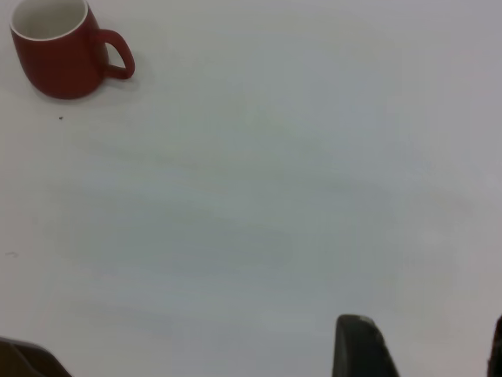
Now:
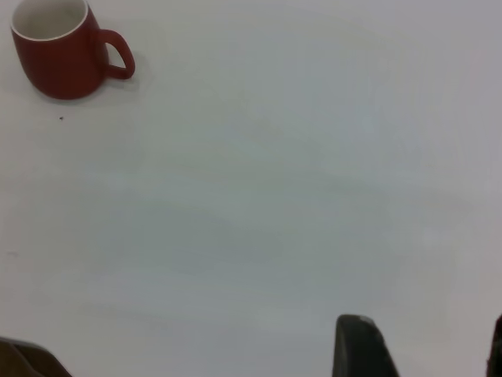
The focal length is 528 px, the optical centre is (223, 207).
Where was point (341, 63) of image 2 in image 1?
[341, 63]
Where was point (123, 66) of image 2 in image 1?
[123, 66]
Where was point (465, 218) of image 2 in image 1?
[466, 219]
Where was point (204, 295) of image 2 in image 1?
[203, 296]
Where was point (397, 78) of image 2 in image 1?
[397, 78]
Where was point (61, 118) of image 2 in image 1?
[60, 118]
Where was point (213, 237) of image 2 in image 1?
[213, 237]
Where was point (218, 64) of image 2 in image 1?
[218, 64]
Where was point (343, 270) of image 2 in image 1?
[342, 270]
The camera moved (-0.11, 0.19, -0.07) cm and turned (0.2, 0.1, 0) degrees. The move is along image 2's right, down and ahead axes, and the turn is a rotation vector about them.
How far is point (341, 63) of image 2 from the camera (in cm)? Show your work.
Match in image 1: (341, 63)
Lens distortion: small
With the camera's turn undone = (341, 63) rotated by (-0.2, -0.1, 0) degrees = (340, 65)
Disparity in y = 65 - 63 = 2 px, too small to triangulate
Depth by eye ~ 61.2 cm
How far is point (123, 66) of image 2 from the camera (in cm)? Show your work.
Match in image 1: (123, 66)
Lens distortion: small
With the camera's turn undone = (123, 66) rotated by (-0.2, -0.1, 0) degrees = (122, 68)
Disparity in y = 68 - 66 = 2 px, too small to triangulate
Depth by eye ~ 61.2 cm
